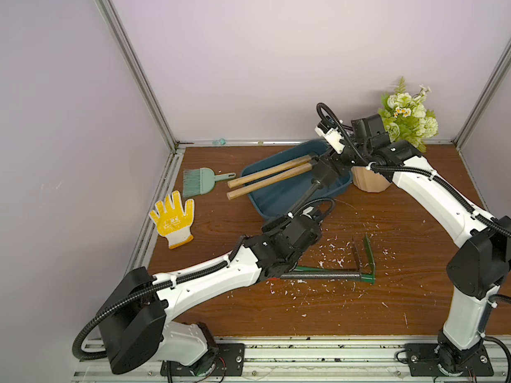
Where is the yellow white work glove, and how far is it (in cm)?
(174, 223), 100.4 cm
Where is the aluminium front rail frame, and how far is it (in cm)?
(268, 361), 76.5 cm
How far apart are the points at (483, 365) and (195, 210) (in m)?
0.93
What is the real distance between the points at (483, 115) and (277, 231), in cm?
93.1
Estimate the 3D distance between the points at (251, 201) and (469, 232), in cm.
64.8
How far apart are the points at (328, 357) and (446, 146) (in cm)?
91.5
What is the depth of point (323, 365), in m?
0.75
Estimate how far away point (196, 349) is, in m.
0.61
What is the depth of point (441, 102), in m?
1.09
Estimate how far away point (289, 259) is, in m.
0.62
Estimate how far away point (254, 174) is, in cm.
103.9
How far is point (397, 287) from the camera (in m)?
0.87
